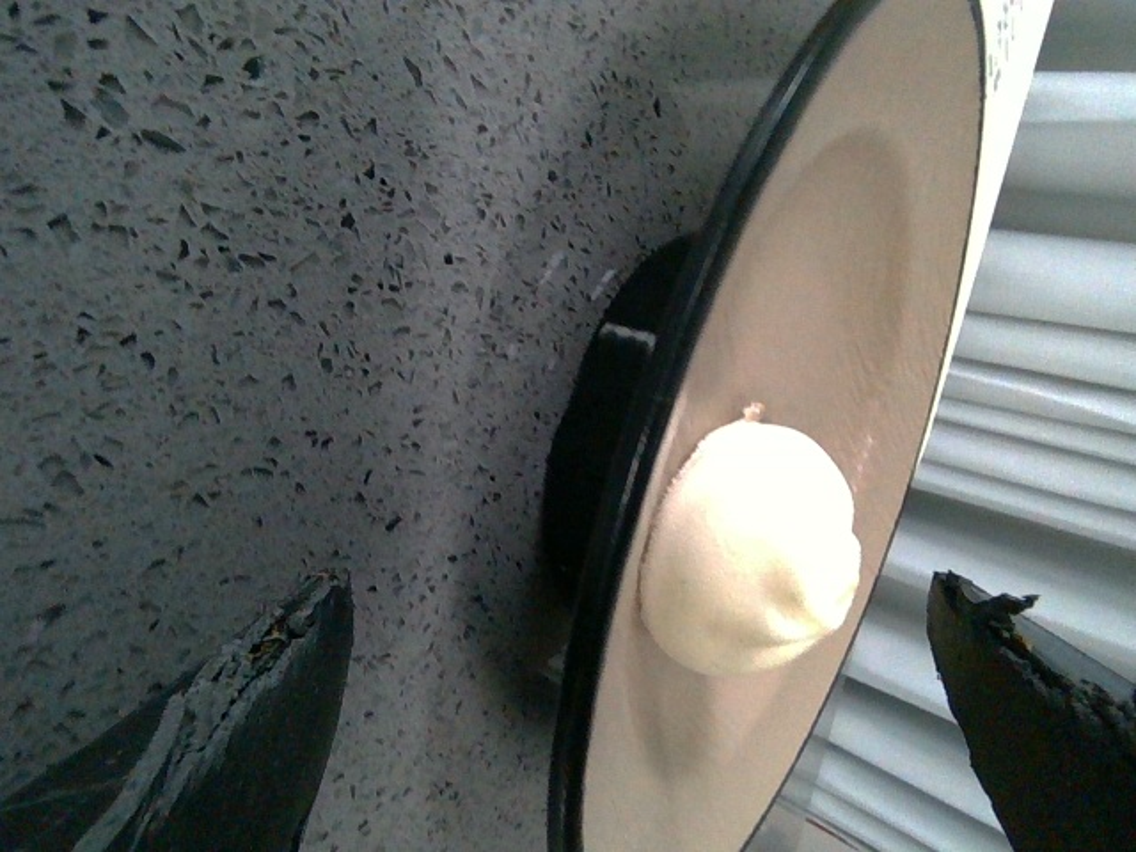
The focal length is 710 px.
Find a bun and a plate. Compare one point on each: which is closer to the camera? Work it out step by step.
Bun: at (755, 542), depth ≈ 13.7 cm
Plate: at (835, 267), depth ≈ 20.1 cm
Depths: 13.7 < 20.1
Closer to the camera: bun
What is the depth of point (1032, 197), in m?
0.537
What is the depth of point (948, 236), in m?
0.215
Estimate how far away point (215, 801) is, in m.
0.067
